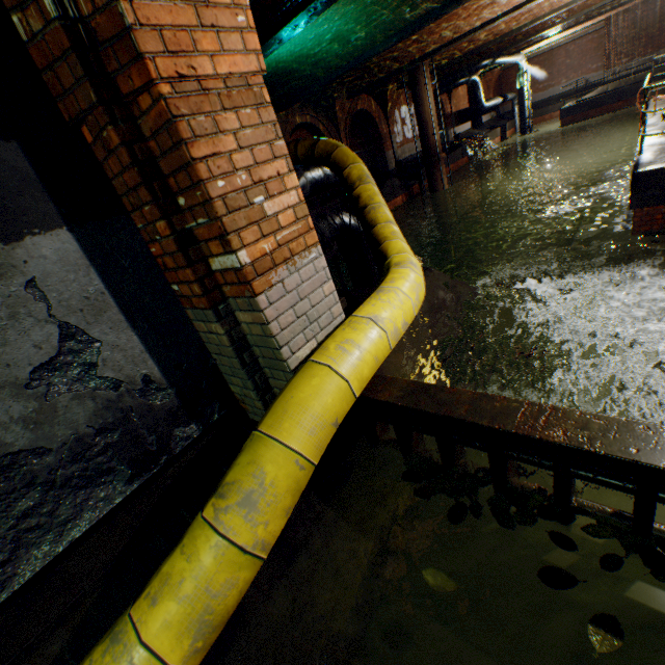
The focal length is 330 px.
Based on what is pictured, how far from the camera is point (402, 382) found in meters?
2.21

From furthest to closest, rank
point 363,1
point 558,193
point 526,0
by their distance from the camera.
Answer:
point 558,193 > point 526,0 > point 363,1

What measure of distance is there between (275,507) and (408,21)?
1183 cm

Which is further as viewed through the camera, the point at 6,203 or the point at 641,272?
the point at 641,272

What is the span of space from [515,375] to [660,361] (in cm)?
112

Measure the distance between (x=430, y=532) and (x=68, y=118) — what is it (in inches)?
123

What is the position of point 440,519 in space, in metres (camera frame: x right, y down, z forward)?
(0.68, 1.18, 2.11)

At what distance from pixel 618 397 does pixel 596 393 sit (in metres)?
0.13

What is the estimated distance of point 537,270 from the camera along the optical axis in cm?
1522

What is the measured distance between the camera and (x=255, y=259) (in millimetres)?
1943

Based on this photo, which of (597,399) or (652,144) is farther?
(652,144)

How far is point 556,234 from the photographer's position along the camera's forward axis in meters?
18.1

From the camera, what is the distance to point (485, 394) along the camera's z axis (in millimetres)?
1881

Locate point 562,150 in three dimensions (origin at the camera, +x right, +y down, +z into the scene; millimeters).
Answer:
(17878, -14165, 25828)

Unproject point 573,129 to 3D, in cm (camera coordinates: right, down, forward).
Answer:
(1798, -1519, 2486)

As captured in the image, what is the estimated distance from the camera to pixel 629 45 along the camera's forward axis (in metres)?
22.6

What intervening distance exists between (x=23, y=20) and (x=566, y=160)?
3368 centimetres

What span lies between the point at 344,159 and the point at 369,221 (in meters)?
1.39

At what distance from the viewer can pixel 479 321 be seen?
12.0 feet

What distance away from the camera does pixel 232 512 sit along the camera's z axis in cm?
158

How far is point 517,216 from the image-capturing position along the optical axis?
906 inches

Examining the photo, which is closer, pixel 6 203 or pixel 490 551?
pixel 6 203

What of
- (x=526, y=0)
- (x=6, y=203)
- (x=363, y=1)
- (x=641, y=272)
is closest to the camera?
(x=6, y=203)
